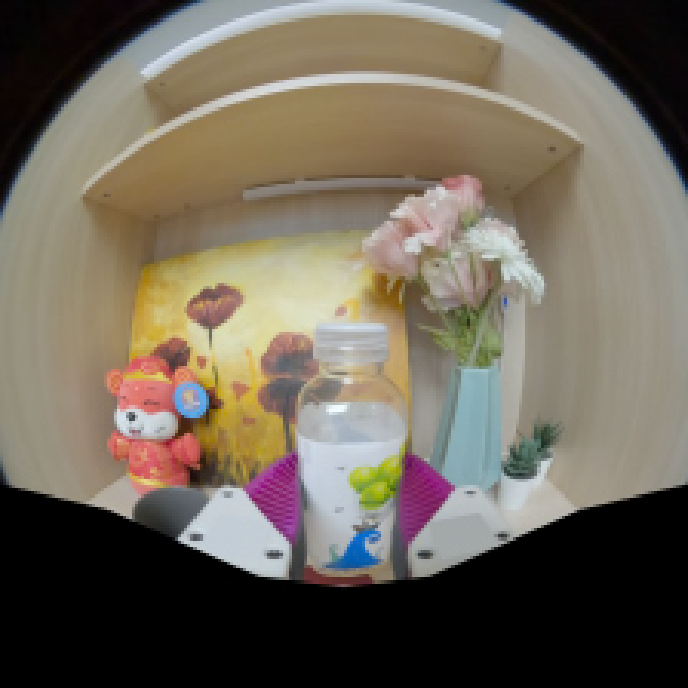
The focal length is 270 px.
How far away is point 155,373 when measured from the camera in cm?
30.5

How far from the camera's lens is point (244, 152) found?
276 mm

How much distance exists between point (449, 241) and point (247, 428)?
1.162ft

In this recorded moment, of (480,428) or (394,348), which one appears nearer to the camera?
(480,428)

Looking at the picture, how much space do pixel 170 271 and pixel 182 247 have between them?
6.8cm

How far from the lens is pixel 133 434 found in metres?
0.261

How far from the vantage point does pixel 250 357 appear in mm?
369

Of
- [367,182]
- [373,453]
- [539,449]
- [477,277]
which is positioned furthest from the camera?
[367,182]

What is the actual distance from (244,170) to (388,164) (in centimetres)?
22.2

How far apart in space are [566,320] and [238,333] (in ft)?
1.614

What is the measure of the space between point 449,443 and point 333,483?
234mm

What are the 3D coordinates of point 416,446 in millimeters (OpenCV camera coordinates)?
(125, 181, 435)

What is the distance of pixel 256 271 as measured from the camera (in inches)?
15.28

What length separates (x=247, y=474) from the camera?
1.138 feet

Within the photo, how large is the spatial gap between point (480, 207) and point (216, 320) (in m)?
0.413

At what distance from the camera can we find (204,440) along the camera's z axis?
14.11 inches

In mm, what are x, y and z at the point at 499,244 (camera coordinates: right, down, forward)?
(160, -103, 232)

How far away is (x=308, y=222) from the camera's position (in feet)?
1.386

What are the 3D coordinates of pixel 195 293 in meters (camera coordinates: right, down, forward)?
(-0.250, -0.083, 0.393)

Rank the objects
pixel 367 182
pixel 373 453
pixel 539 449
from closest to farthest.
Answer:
pixel 373 453
pixel 539 449
pixel 367 182

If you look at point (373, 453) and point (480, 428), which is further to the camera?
point (480, 428)

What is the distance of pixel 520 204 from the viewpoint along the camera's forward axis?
0.363 m

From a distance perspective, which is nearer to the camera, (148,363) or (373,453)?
(373,453)
